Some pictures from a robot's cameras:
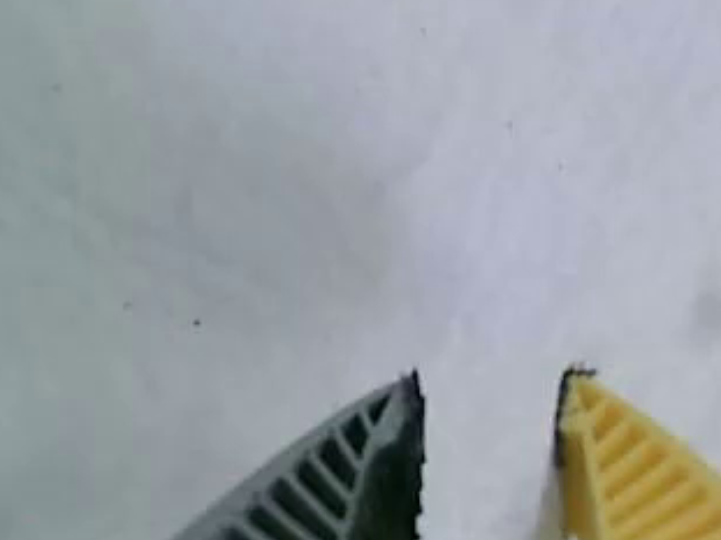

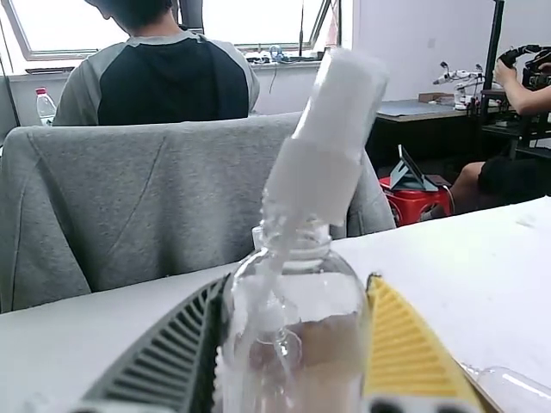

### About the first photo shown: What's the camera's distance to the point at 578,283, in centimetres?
19.5 cm

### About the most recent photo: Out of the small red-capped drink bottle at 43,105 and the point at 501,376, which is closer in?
the point at 501,376

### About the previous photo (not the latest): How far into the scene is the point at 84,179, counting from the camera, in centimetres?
20.0 cm

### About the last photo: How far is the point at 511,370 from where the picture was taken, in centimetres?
34.1 cm

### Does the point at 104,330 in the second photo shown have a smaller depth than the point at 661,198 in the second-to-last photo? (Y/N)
N

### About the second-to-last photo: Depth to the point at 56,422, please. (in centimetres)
19.1 cm

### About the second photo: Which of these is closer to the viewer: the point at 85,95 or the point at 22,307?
the point at 22,307

